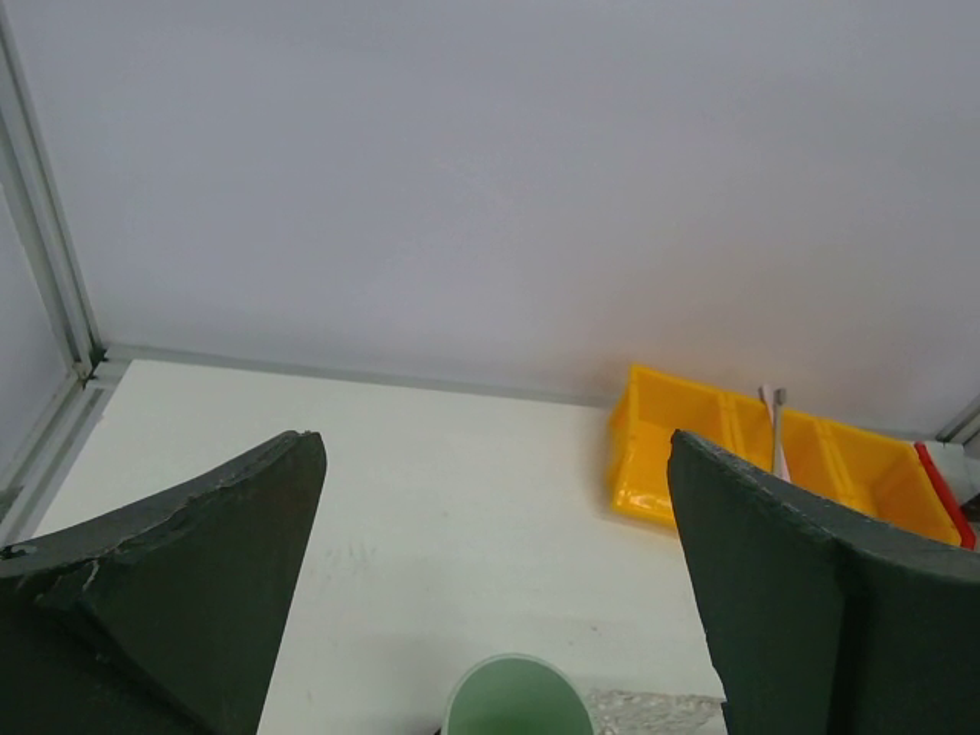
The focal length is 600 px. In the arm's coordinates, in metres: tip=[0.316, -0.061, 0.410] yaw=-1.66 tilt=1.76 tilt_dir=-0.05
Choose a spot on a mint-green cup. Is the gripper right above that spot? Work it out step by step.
Mint-green cup: pixel (512, 695)
Going straight down, the gripper lands: below the image
Error right in the image ≈ 0.074 m
Error up in the image ≈ 0.058 m
Image right, in the arm's axes = (cos(yaw), sin(yaw)) = (cos(-1.66), sin(-1.66)) = (-0.089, -0.996)
Image up, in the arm's axes = (-sin(yaw), cos(yaw)) = (0.996, -0.089)
Move = error right × image right + error up × image up = 0.074 × (-0.089, -0.996) + 0.058 × (0.996, -0.089) = (0.051, -0.079) m
Goal = tip + move = (0.316, -0.061) + (0.051, -0.079) = (0.367, -0.140) m
Distance to move = √(0.051² + (-0.079)²) = 0.094 m
Lined up (within 0.02 m)? 0.094 ≥ 0.02, so no
